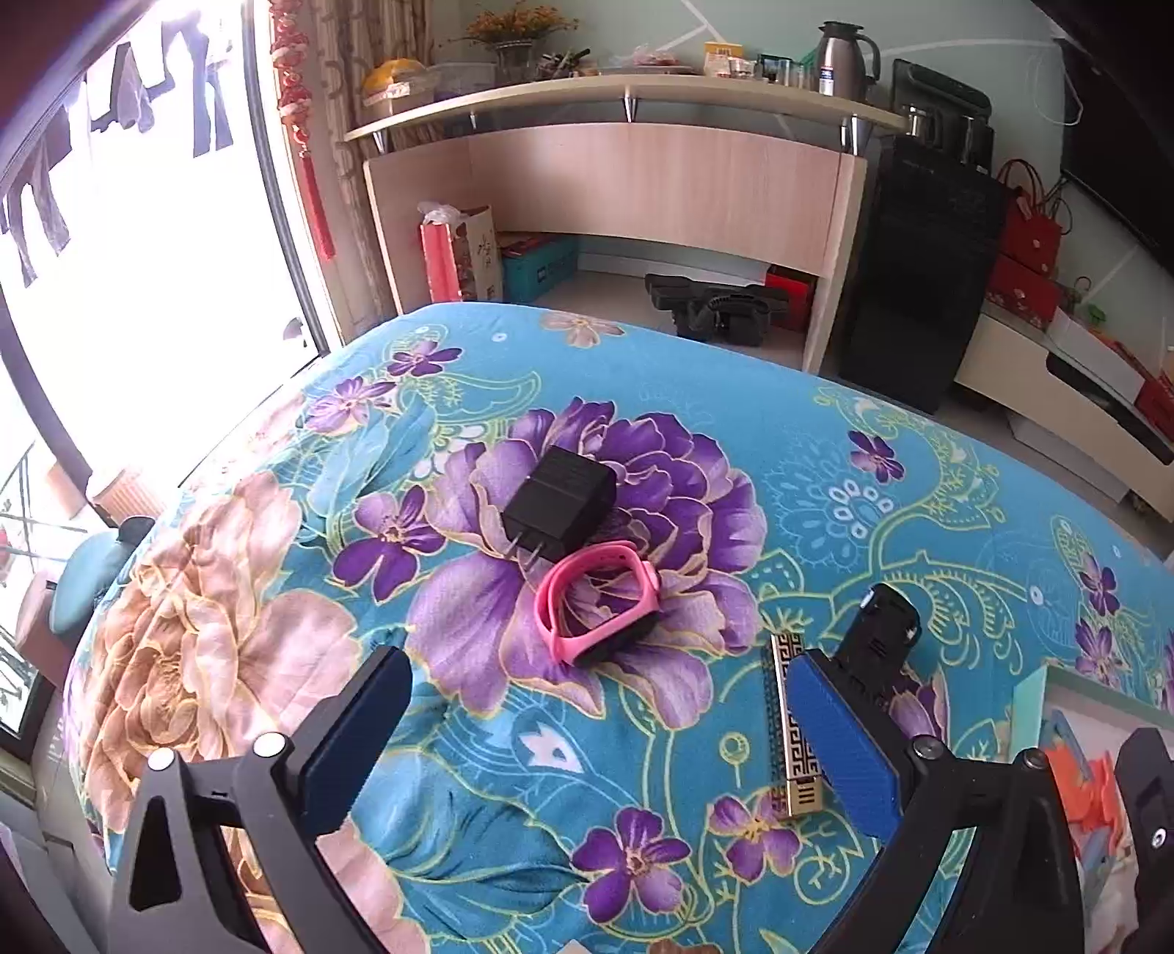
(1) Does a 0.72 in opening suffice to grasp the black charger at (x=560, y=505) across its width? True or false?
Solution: False
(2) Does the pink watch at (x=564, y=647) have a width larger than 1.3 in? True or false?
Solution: True
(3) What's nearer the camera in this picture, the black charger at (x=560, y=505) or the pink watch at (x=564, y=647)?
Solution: I'd say the pink watch.
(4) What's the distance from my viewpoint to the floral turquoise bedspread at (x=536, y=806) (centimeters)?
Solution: It's about 15.1 cm away.
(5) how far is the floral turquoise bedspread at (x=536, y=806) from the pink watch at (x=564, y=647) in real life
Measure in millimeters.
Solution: Somewhere around 69 mm.
